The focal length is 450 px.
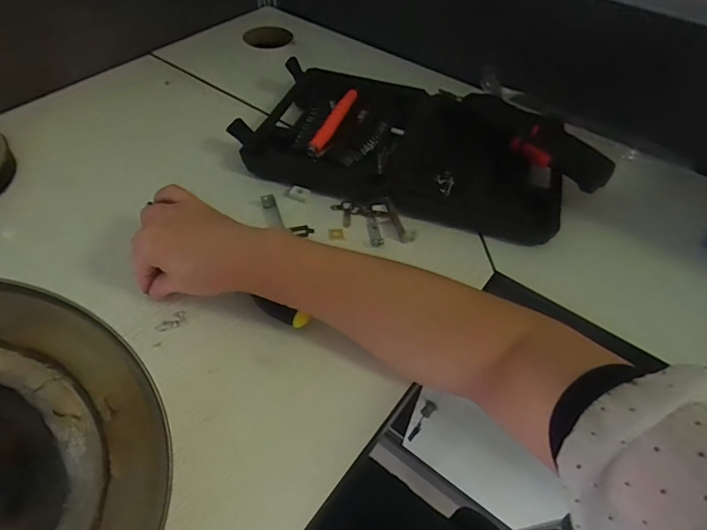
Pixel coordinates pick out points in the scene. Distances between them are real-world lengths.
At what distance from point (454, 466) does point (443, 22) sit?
817mm

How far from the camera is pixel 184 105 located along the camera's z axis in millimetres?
598

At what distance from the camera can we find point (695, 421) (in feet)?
0.719

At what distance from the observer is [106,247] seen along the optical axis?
0.428 m

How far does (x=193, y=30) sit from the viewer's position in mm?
714

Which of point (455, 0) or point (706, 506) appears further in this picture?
point (455, 0)

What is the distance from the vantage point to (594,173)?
0.431 metres

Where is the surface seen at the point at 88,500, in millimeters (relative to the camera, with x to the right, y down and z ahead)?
(-96, 86, 163)

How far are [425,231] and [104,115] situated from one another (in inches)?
17.72

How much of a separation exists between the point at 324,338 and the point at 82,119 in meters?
0.461

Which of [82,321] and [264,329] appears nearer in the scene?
[82,321]

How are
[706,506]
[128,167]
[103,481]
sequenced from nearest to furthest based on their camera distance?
1. [103,481]
2. [706,506]
3. [128,167]

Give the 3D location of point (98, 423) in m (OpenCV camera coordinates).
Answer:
(-0.102, 0.063, 0.178)

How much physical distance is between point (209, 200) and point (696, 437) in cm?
44.5

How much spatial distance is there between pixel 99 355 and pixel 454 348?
0.219 m

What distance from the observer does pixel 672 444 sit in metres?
0.214

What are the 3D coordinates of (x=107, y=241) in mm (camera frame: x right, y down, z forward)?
(-240, -23, 435)

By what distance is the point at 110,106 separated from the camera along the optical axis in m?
0.596

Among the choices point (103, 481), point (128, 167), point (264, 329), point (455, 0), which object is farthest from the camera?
point (455, 0)

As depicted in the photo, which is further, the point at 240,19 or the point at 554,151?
the point at 240,19

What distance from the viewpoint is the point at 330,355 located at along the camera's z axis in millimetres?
360

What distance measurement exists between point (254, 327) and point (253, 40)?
54.9cm

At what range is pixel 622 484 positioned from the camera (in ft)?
0.748
